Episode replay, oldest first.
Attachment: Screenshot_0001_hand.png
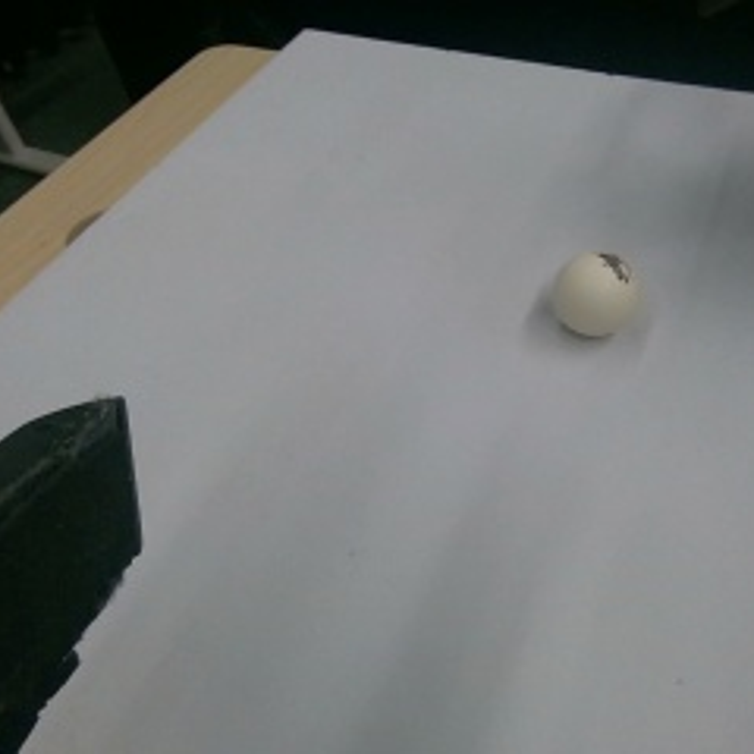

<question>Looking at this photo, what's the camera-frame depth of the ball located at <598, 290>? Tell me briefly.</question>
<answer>Somewhere near 12.0 inches.</answer>
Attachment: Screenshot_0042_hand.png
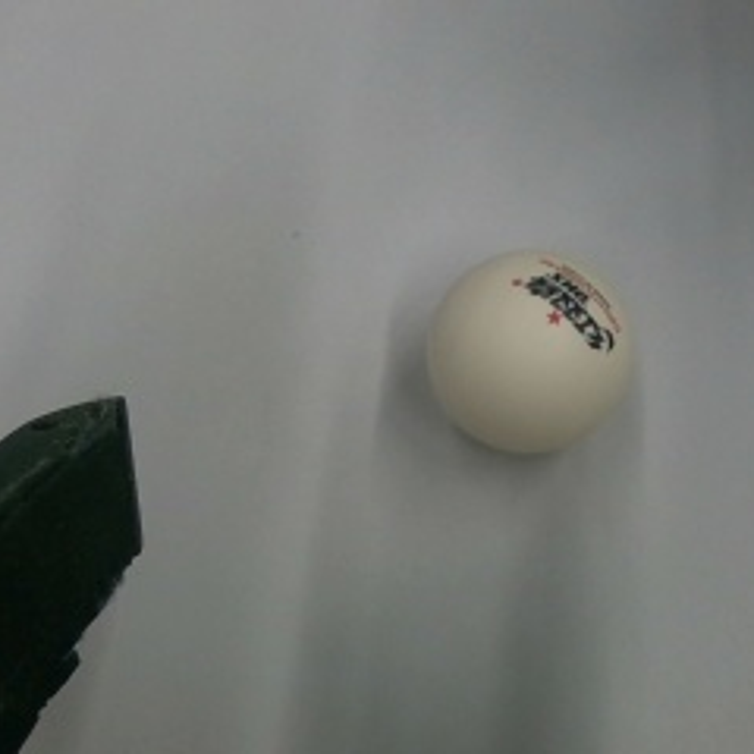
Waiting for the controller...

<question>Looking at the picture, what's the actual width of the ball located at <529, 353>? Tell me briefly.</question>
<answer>About 1.5 inches, judging by the image.</answer>
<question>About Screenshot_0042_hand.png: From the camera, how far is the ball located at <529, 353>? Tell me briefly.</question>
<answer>Depth: 4.7 inches.</answer>
